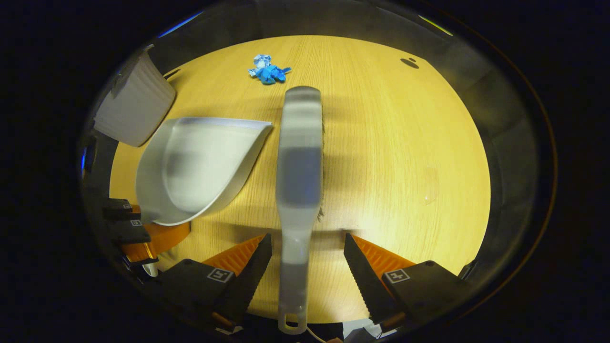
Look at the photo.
The dustpan at <200, 162> lies at roughly 6 inches from the camera.
From the lens, the wooden table at <405, 143> is about 6 inches away.
A string stretched from pixel <379, 241> to pixel <392, 165> would measure 4 inches.
Of pixel <365, 102> and pixel <379, 241>, the shallower in depth is pixel <379, 241>.
From the viewpoint of this photo, pixel <353, 91> is 7 inches away.
